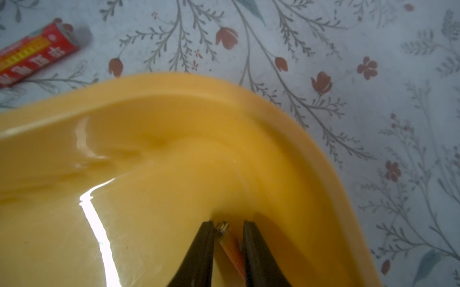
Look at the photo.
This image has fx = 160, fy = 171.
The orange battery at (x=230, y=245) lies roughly 1.1 cm from the fingertips.
